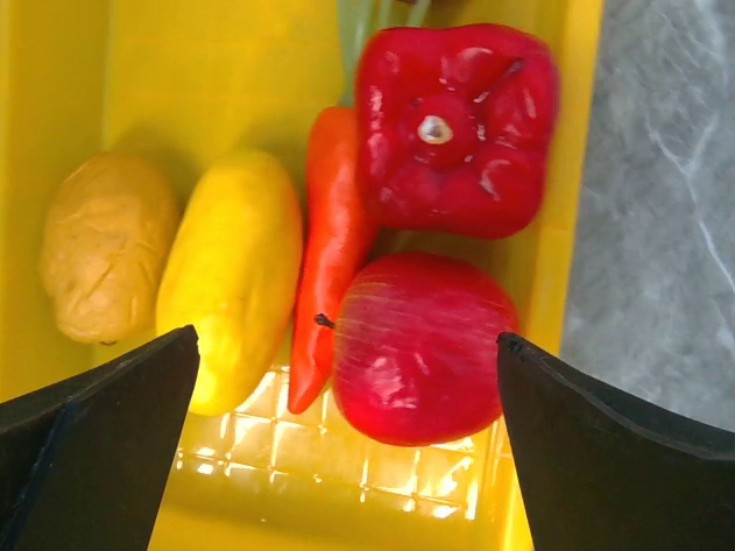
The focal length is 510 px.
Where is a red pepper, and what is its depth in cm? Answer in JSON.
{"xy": [458, 84], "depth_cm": 16.0}
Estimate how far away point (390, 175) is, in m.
0.167
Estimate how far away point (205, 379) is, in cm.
20.9
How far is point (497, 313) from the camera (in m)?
0.187
